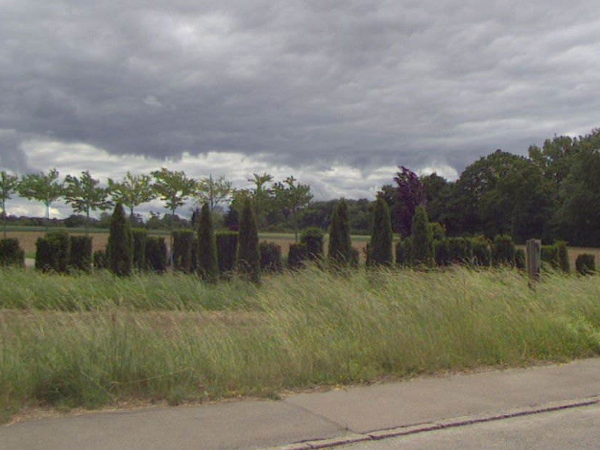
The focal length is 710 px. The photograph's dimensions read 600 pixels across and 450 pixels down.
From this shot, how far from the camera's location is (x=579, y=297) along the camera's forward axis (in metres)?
11.4

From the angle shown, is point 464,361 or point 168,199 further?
point 168,199

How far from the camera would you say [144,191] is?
2748cm

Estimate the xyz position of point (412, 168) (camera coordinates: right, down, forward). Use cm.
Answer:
(442, -215, 2804)

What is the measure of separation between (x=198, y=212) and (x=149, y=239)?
13.4ft

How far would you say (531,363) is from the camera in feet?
28.4

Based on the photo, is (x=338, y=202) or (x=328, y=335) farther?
(x=338, y=202)

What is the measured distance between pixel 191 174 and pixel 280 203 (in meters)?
3.75

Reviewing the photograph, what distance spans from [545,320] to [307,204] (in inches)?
755

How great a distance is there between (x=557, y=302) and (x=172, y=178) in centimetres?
1883

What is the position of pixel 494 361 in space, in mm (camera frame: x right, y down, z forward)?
(2315, 1566, 8472)

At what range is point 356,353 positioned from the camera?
318 inches

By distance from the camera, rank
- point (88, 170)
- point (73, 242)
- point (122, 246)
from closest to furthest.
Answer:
1. point (122, 246)
2. point (73, 242)
3. point (88, 170)

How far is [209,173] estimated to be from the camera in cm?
2760

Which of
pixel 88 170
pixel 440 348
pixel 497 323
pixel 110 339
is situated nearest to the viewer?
pixel 110 339

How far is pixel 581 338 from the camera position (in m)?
9.62

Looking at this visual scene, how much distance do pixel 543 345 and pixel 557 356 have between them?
0.88ft

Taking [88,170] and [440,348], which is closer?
[440,348]

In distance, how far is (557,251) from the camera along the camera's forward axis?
1011 inches

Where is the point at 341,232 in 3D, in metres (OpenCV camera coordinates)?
(1.15, 0.21, 19.71)

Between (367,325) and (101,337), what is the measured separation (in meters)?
3.05

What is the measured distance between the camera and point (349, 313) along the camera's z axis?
8.54 m

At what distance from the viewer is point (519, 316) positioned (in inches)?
394
